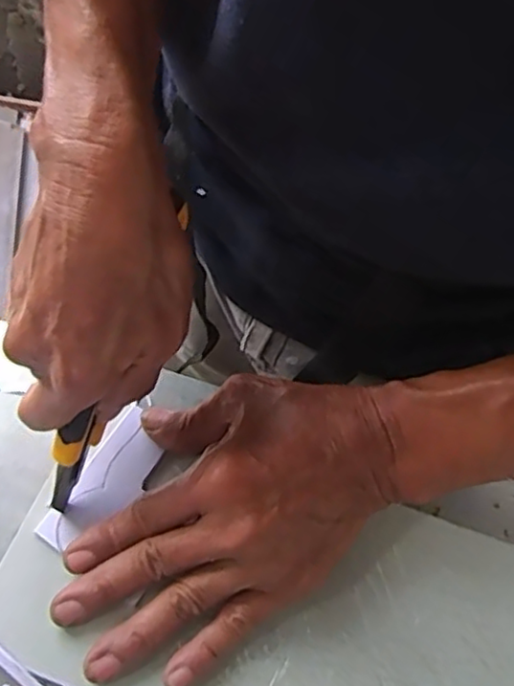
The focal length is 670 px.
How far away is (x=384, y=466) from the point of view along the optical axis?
309mm

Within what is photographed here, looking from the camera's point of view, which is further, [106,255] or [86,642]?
[86,642]

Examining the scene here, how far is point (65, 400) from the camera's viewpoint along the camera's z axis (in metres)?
0.280

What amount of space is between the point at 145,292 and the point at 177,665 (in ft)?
0.550

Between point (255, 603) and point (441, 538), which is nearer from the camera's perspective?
point (255, 603)

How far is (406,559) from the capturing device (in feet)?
1.115

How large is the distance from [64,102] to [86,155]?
0.079 ft

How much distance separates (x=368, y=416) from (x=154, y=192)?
14.0 centimetres

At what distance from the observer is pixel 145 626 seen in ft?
0.996

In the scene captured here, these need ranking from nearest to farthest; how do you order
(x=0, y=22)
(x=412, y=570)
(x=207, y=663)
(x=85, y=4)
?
(x=85, y=4)
(x=207, y=663)
(x=412, y=570)
(x=0, y=22)

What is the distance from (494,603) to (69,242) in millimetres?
263

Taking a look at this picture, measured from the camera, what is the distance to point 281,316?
1.336 ft

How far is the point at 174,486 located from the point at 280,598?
70 millimetres

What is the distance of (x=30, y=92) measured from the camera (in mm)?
1151

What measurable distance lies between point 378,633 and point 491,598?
0.060 metres

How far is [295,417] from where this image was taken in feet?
1.029

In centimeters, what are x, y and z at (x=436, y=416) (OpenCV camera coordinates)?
(8.0, 3.3, 30.0)

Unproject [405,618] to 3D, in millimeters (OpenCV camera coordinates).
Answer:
(72, 134, 326)

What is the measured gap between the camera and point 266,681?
0.308 m

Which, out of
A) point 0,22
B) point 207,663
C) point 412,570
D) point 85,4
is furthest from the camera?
point 0,22

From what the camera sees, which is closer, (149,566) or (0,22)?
(149,566)

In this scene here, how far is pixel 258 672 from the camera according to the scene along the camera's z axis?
310mm

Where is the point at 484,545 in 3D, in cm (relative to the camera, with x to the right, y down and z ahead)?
(11.7, 10.5, 34.7)
